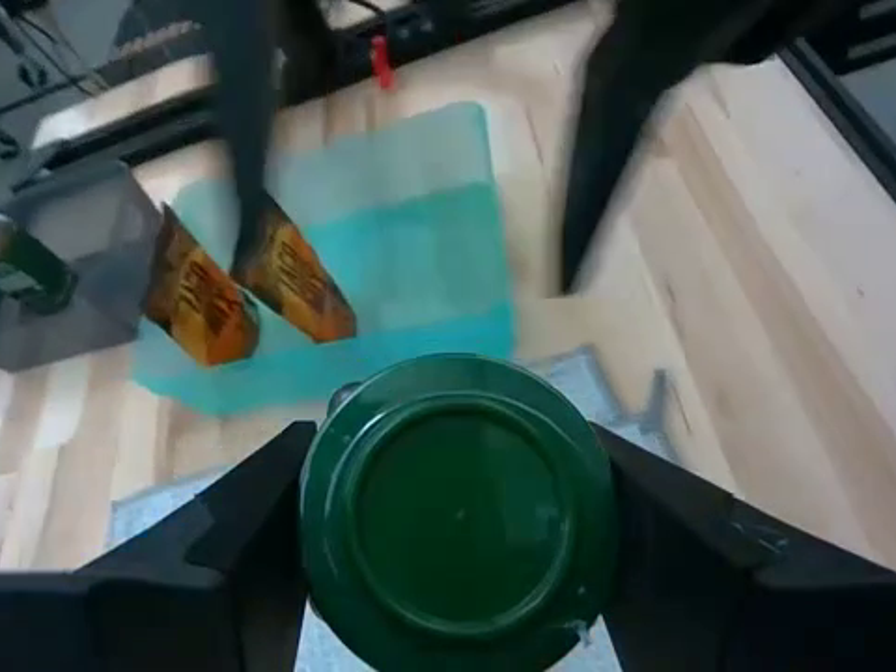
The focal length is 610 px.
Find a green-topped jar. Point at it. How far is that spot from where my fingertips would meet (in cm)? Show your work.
Where the fingertips would meet: at (447, 447), depth ≈ 11.0 cm
Green-topped jar: at (458, 525), depth ≈ 7.9 cm
Forward = object depth - fingertip depth = 7.9 - 11.0 = -3.1 cm
Right of the fingertips ≈ -0.1 cm
Down from the fingertips ≈ 0.5 cm
Total distance = √(forward² + right² + down²) = √((-3.1)² + (-0.1)² + 0.5²) = 3.1 cm
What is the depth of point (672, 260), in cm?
38.1
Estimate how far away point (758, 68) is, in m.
0.440
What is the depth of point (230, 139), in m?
0.129
